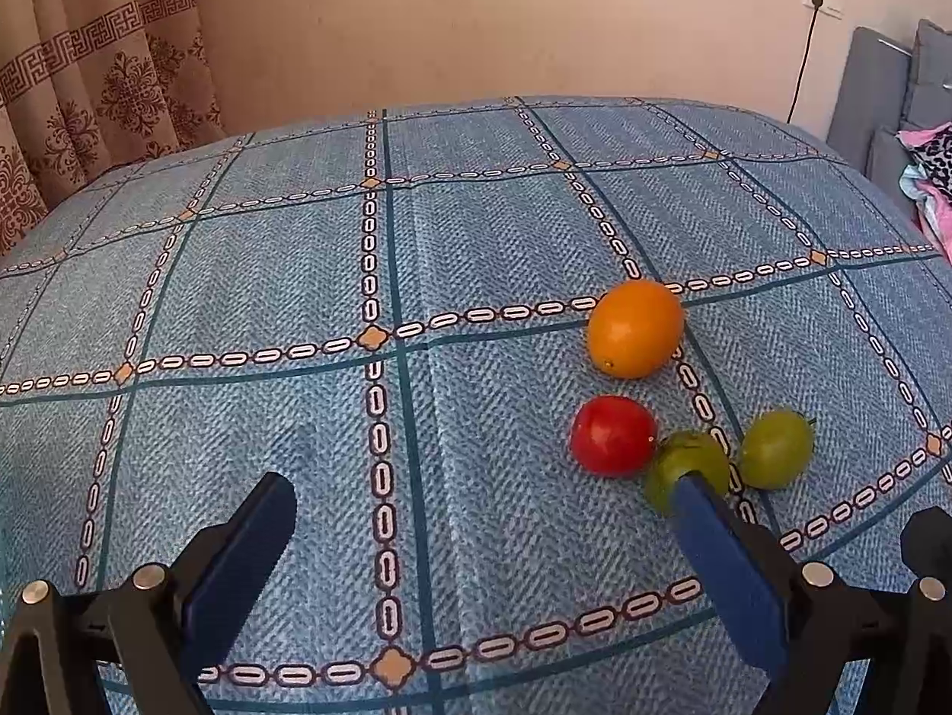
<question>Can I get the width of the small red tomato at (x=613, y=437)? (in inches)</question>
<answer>1.1</answer>
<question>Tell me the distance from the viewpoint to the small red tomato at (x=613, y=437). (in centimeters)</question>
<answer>14.0</answer>
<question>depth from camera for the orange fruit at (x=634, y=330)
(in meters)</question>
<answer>0.163</answer>
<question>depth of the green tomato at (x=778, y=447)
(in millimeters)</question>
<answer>135</answer>
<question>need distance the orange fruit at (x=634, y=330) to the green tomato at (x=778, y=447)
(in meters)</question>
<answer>0.068</answer>
